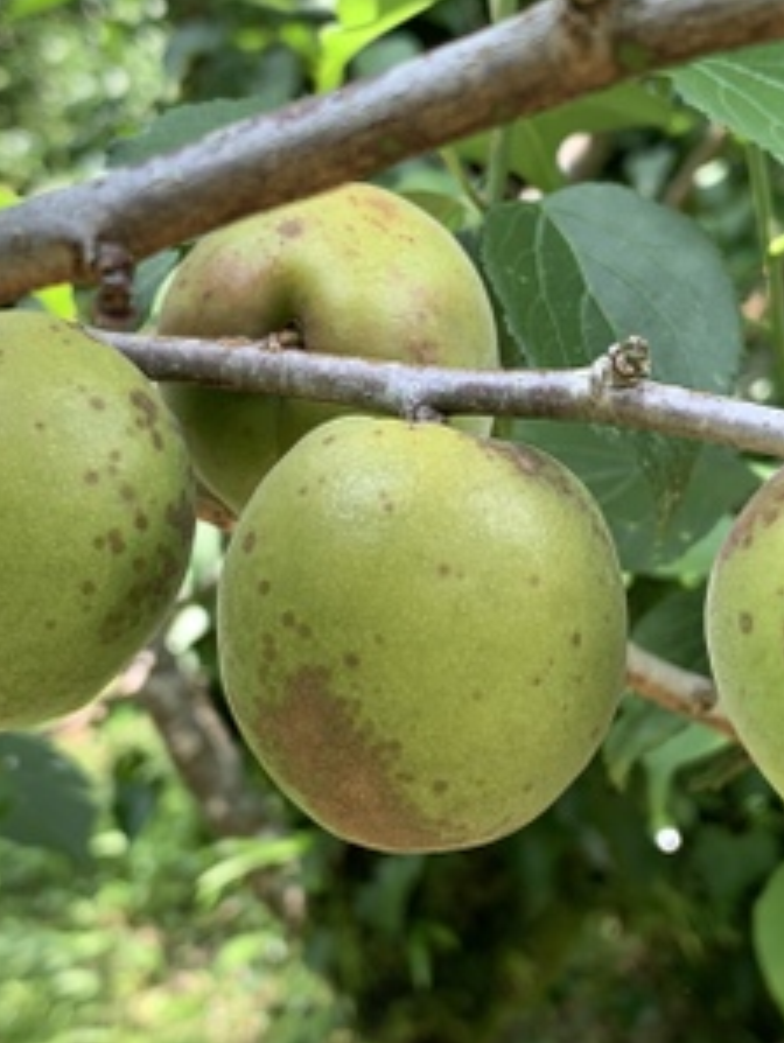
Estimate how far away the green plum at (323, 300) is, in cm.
15.3
